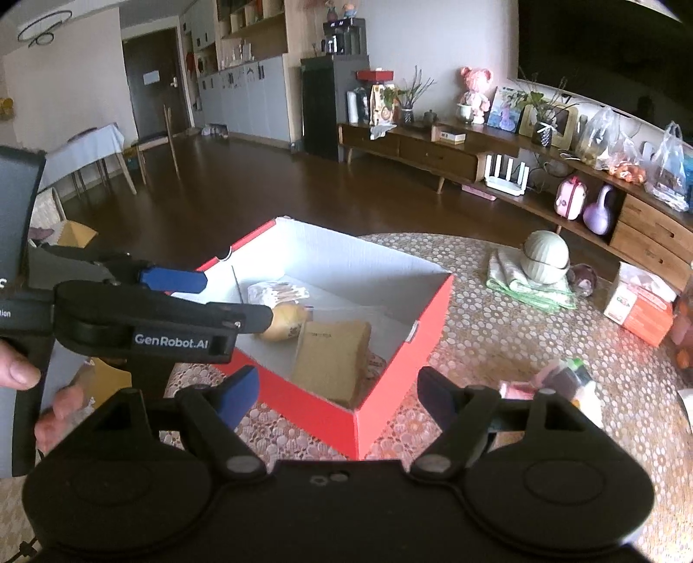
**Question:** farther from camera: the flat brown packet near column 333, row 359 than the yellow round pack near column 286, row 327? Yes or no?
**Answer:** no

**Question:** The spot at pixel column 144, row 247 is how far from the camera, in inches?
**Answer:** 67.0 in

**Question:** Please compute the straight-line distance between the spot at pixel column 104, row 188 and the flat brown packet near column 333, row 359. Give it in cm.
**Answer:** 392.7 cm

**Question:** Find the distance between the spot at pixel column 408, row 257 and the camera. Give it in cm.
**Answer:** 36.6 cm

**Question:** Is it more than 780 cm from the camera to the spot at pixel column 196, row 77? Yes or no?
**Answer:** no

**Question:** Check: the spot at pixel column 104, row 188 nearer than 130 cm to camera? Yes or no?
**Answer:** no

